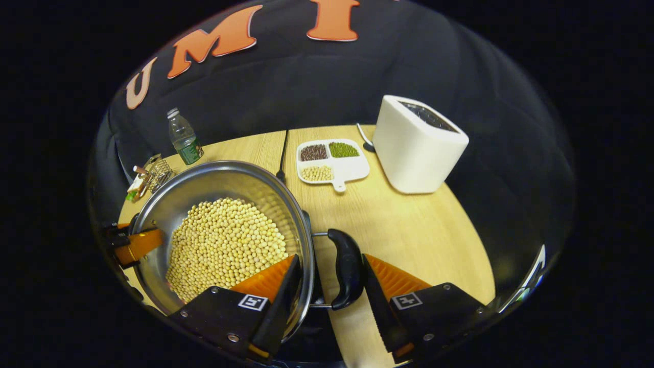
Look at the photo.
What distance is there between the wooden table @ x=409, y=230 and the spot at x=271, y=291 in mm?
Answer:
238
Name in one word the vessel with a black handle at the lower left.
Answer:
Pot
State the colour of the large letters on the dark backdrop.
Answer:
Orange
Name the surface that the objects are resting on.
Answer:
A light wooden table
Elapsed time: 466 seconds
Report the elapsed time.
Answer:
The elapsed time is 466 seconds.
